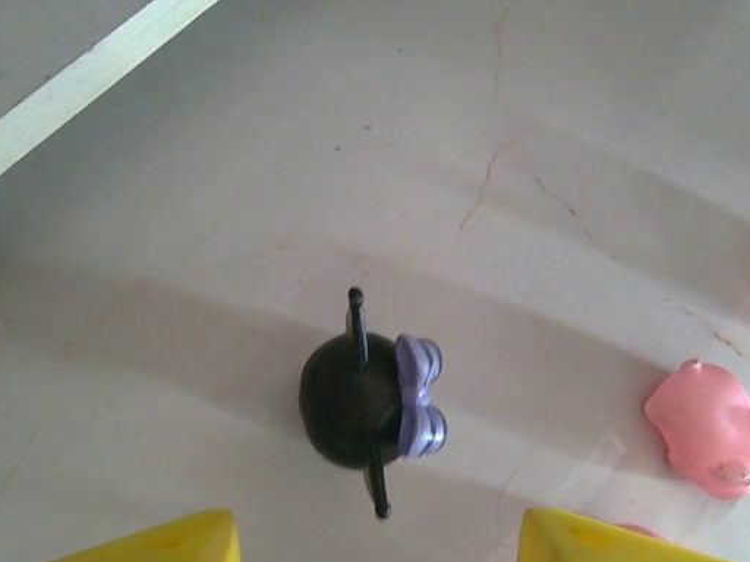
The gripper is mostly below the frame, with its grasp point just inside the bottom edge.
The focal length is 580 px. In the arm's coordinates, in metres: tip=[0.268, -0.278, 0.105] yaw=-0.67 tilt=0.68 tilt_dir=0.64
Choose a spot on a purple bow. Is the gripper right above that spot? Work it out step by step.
Purple bow: at (415, 397)
Spot straight below the gripper: (322, 494)
Error right in the image ≈ 0.017 m
Error up in the image ≈ 0.026 m
Image right, in the arm's axes = (cos(yaw), sin(yaw)) = (cos(-0.67), sin(-0.67)) = (0.784, -0.621)
Image up, in the arm's axes = (-sin(yaw), cos(yaw)) = (0.621, 0.784)
Move = error right × image right + error up × image up = 0.017 × (0.784, -0.621) + 0.026 × (0.621, 0.784) = (0.029, 0.010) m
Goal = tip + move = (0.268, -0.278) + (0.029, 0.010) = (0.297, -0.268) m
Length of the move = √(0.029² + 0.010²) = 0.031 m
Lined up (within 0.02 m)? 0.031 ≥ 0.02, so no
